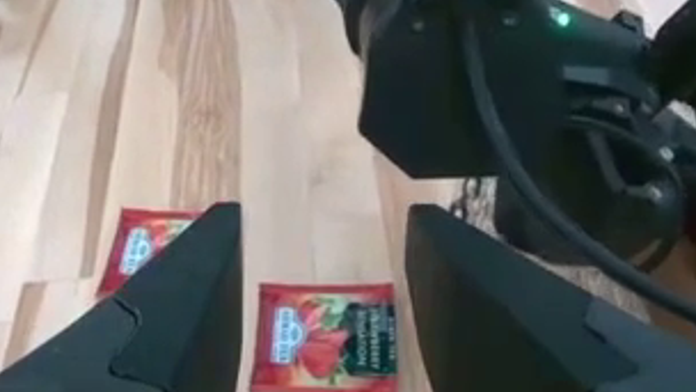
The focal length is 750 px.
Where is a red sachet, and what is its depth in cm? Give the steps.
Pixel: (326, 356)
Endpoints: (257, 342), (394, 342)
Size in the image = 394 − 257 = 137 px
True size ≈ 7.3 cm
Distance from the camera = focal length × true size / size in the image = 750 × 7.3 / 137 = 40.0 cm
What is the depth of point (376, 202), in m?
0.46
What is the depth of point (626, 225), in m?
0.25
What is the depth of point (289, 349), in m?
0.39
